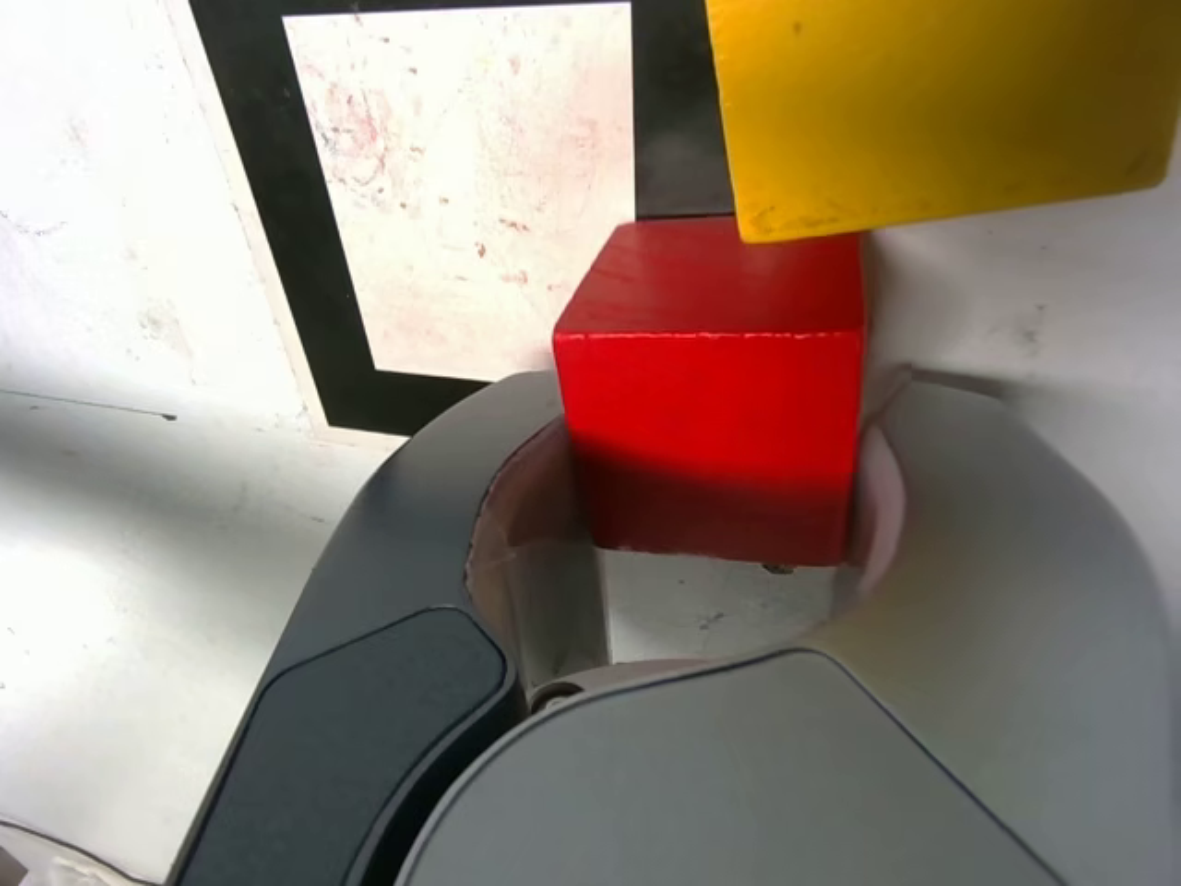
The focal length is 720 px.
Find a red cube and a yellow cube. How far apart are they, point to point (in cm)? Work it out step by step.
Red cube: at (713, 397), depth ≈ 9.5 cm
Yellow cube: at (923, 102), depth ≈ 7.1 cm
Difference across the image ≈ 3.2 cm
Depth difference = 9.5 − 7.1 = 2.4 cm
Total distance = √(difference across the image² + depth difference²) = √(3.2² + 2.4²) = 4.0 cm
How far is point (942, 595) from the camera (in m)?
0.069
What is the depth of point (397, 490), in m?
0.093
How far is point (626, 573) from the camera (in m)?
0.182
